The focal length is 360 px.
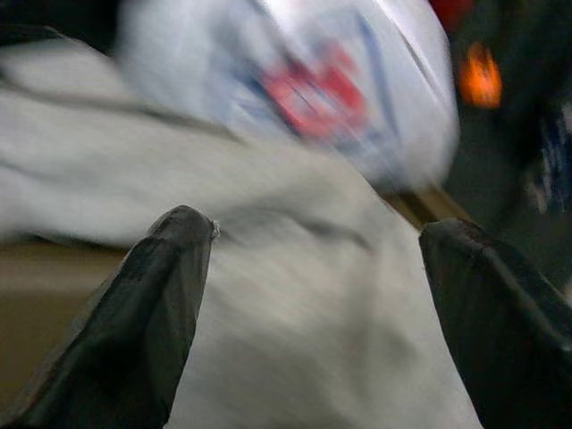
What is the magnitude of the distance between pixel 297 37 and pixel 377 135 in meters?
0.10

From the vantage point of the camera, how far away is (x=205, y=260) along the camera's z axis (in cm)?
10.0

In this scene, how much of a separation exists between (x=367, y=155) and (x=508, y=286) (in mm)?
235

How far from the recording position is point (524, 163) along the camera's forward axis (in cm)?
86.9

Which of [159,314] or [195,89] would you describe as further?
[195,89]

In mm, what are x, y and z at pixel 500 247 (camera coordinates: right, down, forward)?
(45, 7, 75)

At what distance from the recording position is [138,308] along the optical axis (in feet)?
0.20

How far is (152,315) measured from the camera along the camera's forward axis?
62 millimetres

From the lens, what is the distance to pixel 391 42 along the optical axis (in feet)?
0.94

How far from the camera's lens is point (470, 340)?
0.258ft

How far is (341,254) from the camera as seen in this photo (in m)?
0.21

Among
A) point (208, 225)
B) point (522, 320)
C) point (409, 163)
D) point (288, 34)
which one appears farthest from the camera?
point (409, 163)

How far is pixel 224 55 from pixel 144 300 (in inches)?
9.56

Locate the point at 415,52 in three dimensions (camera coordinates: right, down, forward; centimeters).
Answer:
(10.8, -13.3, 30.0)

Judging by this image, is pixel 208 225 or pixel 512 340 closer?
pixel 512 340

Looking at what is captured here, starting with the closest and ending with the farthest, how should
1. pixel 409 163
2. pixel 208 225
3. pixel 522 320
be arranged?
pixel 522 320 < pixel 208 225 < pixel 409 163

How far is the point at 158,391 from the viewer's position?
0.223 ft

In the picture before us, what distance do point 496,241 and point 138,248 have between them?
75mm

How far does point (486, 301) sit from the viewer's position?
0.234ft

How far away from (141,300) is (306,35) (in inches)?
9.73

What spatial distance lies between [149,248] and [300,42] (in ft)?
0.76

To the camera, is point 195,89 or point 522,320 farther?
point 195,89

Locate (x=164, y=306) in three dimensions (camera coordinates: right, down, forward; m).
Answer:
(-0.022, 0.017, 0.066)
